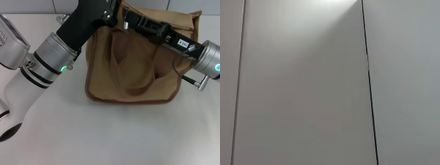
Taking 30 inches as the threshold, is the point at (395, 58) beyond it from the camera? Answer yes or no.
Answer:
yes
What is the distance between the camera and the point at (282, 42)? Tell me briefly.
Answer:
It's roughly 29.7 inches from the lens.
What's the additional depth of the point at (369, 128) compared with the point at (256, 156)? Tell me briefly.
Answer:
Roughly 15.6 inches farther from the camera.
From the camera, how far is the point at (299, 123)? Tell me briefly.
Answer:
The camera is 28.7 inches from the point at (299, 123).
